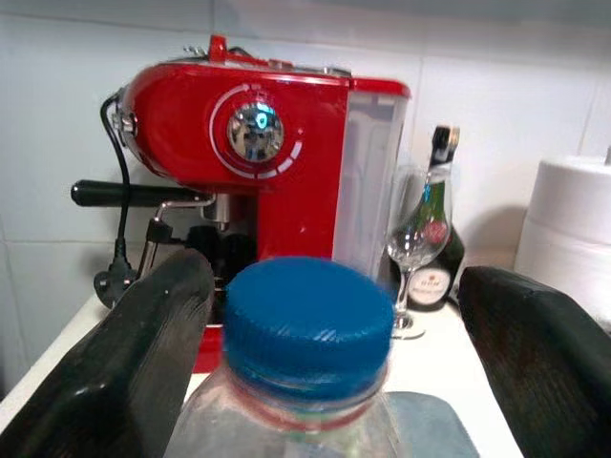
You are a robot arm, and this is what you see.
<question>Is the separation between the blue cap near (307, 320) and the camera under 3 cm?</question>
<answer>nope</answer>
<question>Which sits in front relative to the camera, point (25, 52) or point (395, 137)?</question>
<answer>point (395, 137)</answer>
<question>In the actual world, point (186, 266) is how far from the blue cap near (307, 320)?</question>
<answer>2.9 cm</answer>
